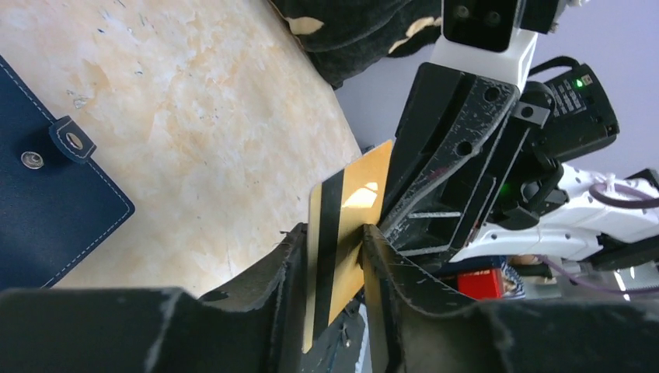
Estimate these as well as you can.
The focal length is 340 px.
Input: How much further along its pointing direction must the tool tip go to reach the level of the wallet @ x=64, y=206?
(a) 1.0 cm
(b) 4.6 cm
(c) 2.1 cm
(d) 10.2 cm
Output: c
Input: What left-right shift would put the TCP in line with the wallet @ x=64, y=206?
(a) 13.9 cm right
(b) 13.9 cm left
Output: b
